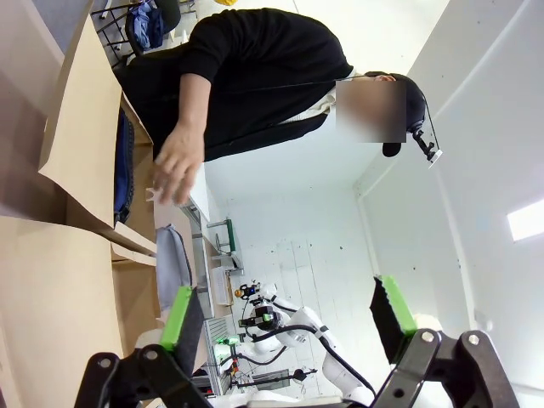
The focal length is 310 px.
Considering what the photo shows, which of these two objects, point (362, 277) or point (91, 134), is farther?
point (362, 277)

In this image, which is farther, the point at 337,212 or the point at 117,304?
the point at 337,212

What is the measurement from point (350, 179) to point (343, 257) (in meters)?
1.063

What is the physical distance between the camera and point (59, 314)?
0.227 metres

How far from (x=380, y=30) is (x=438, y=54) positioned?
23.28 inches

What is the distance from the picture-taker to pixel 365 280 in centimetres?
382.0

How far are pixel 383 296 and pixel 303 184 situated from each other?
12.871 feet

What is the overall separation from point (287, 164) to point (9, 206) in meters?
3.408

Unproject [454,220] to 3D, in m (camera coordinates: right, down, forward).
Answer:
(1.611, 0.105, 2.397)

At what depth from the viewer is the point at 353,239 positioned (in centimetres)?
401.0

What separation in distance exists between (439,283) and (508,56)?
6.893ft

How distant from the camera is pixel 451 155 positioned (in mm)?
2385

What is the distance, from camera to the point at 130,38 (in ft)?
5.440

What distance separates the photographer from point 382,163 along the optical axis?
3.619m

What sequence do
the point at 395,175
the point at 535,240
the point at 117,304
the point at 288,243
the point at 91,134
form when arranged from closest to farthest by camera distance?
the point at 91,134 → the point at 117,304 → the point at 535,240 → the point at 395,175 → the point at 288,243

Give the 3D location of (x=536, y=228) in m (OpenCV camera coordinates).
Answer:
(1.751, 0.130, 1.493)

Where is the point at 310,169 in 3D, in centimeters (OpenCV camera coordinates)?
(47.5, -47.9, 374.1)

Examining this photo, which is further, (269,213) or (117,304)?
(269,213)

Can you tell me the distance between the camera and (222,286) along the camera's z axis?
233.6 centimetres

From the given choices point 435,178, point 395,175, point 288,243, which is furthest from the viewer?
point 288,243

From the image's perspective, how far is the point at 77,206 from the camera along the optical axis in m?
0.377

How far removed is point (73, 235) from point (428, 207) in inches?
120.32

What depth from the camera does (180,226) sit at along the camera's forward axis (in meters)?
1.084
